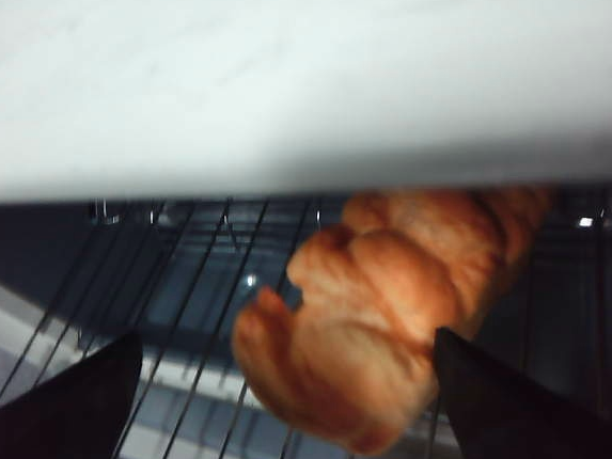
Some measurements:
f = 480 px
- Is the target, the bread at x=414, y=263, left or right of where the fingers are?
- right
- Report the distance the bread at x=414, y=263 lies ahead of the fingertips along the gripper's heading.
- 0.5 inches
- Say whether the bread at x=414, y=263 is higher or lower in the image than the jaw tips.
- higher
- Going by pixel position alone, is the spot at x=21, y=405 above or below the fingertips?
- below
